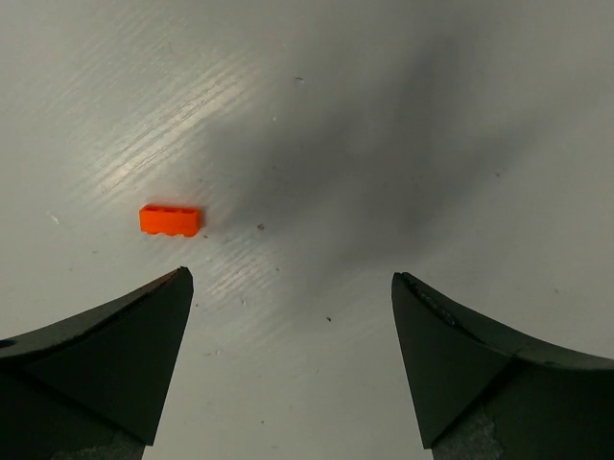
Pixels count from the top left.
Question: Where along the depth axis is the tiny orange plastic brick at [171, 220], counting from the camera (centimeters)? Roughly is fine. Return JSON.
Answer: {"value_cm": 16}

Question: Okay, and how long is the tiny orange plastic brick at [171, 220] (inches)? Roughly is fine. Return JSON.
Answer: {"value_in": 1}

